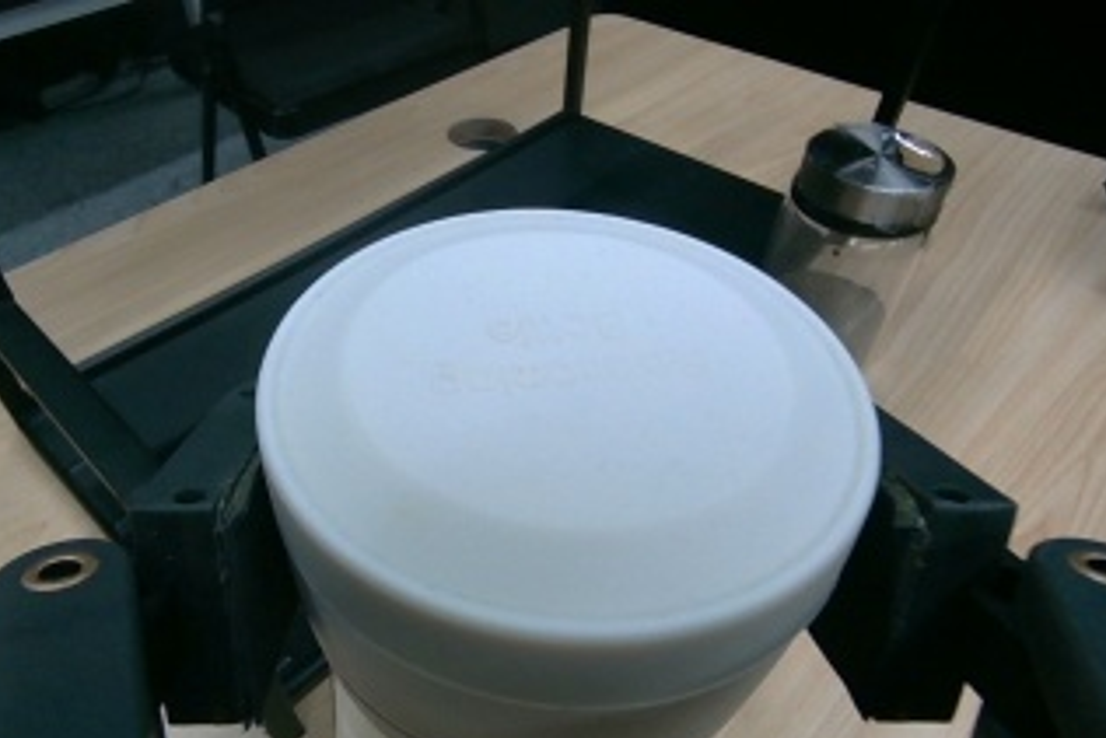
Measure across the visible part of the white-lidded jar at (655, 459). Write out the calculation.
Real span ≈ 6.4 cm
Opposite edges: (301, 578), (865, 390)
Apparent span = √((865 - 301)² + (578 - 390)²) = 595 px
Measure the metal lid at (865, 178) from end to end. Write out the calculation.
Real span ≈ 5.7 cm
Opposite edges: (802, 157), (938, 203)
Apparent span = √((938 - 802)² + (203 - 157)²) = 144 px
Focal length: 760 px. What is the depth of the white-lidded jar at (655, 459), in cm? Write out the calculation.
Distance from the camera = focal length · real span / apparent span = 760 · 6.4 / 595 = 8.2 cm
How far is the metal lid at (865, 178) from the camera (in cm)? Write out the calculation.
Distance from the camera = focal length · real span / apparent span = 760 · 5.7 / 144 = 30.1 cm
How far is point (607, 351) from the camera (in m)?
0.086
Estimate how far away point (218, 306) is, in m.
0.419
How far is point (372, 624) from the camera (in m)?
0.072
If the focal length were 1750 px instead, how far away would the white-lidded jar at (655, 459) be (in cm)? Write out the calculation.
Distance from the camera = focal length · real span / apparent span = 1750 · 6.4 / 595 = 18.8 cm
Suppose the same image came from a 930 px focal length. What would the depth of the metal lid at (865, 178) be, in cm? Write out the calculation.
Distance from the camera = focal length · real span / apparent span = 930 · 5.7 / 144 = 36.8 cm
